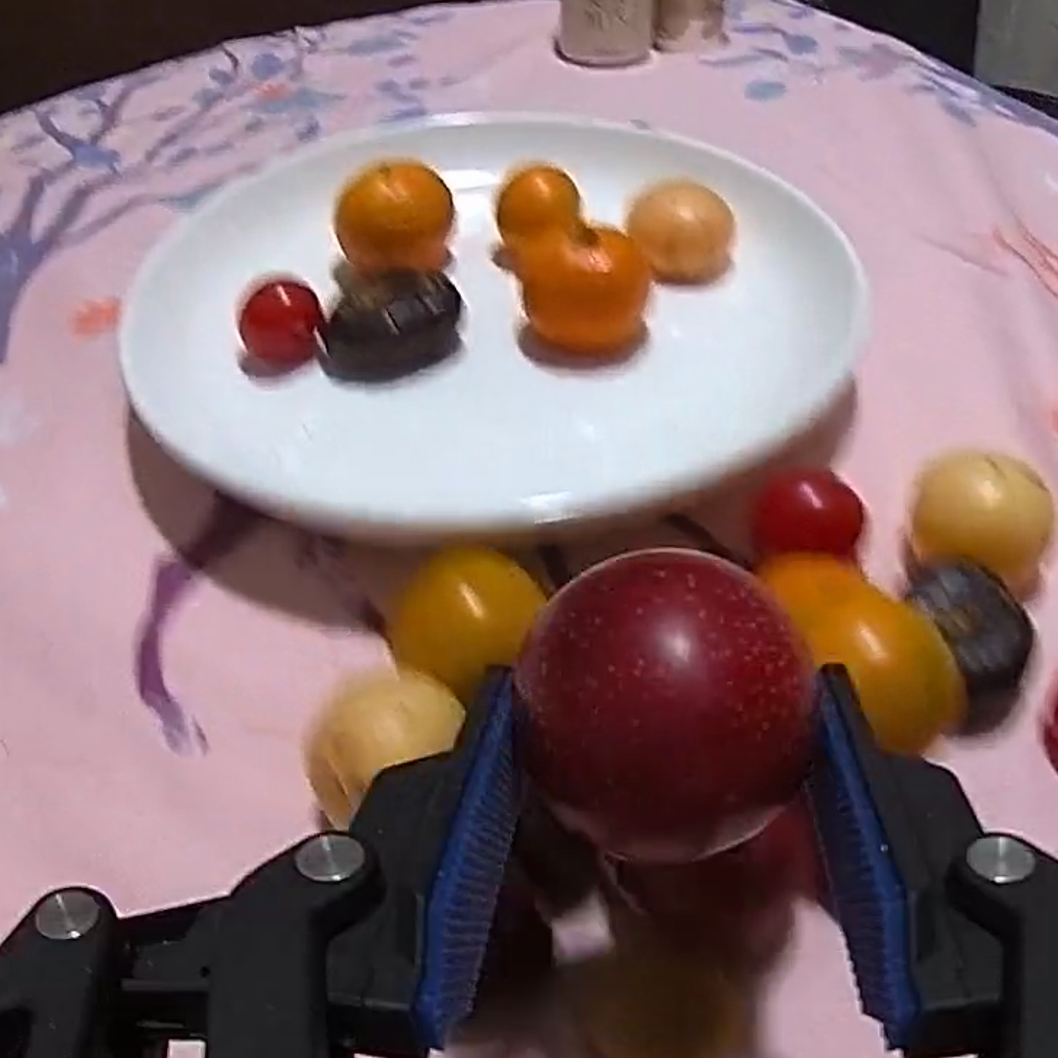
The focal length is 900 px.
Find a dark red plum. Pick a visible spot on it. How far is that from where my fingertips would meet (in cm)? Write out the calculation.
Where the fingertips would meet: at (660, 703), depth ≈ 13.1 cm
Dark red plum: at (669, 699), depth ≈ 9.6 cm
Ahead = object depth - fingertip depth = 9.6 - 13.1 = -3.5 cm
Right of the fingertips ≈ 0.1 cm
Down from the fingertips ≈ -1.0 cm
Total distance = √(ahead² + right² + down²) = √((-3.5)² + 0.1² + (-1.0)²) = 3.6 cm
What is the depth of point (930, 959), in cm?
6.7
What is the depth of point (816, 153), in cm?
46.4
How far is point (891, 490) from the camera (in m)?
0.265
